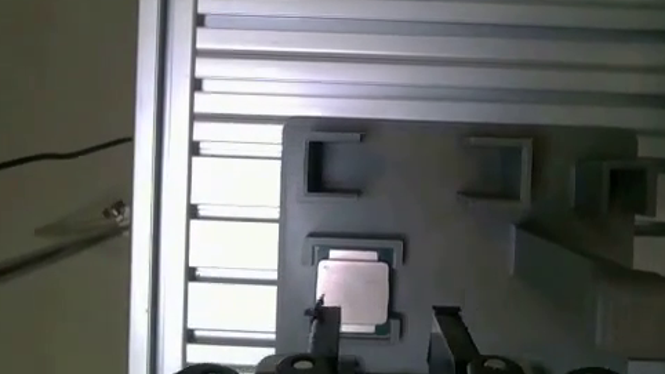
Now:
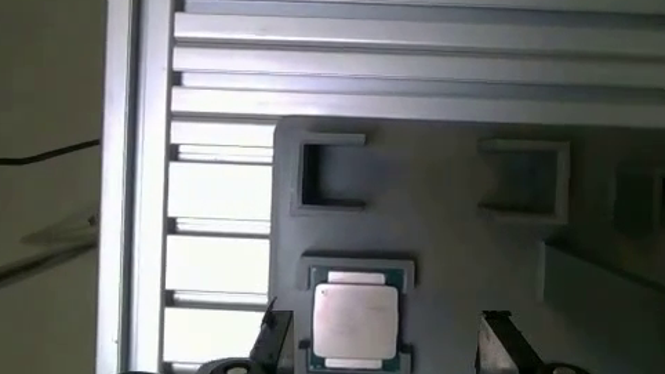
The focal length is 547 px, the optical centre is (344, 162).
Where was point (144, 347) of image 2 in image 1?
[170, 317]
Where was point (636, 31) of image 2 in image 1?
[595, 43]
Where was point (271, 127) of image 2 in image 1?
[280, 126]
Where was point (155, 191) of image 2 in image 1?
[179, 182]
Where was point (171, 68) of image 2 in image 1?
[193, 75]
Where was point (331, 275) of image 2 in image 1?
[332, 253]
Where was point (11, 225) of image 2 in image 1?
[25, 218]
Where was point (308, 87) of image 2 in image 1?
[313, 92]
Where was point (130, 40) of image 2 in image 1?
[158, 51]
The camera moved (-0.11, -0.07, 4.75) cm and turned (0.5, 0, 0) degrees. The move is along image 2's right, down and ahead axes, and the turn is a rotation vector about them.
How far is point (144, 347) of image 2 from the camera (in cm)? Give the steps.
Same point in image 1: (170, 317)
Lens distortion: small
Corrected for the turn = (170, 317) rotated by (-0.5, 0, 0) degrees = (170, 322)
Shift in x = 170 − 144 = 26 px
Pixels from centre = 170 − 344 = -174 px
Depth = (focal length × move right − pixels from centre × move ahead) ÷ shift = (547 × (-0.11) − (-174) × 4.75) ÷ 26 = (-60.17 − (-826.5)) ÷ 26 = 766.33 ÷ 26 = 29.5 cm
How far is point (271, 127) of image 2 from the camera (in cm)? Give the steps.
Same point in image 1: (280, 126)
Lens distortion: small
Corrected for the turn = (280, 126) rotated by (-0.5, 0, 0) degrees = (280, 131)
Shift in x = 280 − 271 = 9 px, too small to triangulate
Depth by eye ≈ 29.2 cm
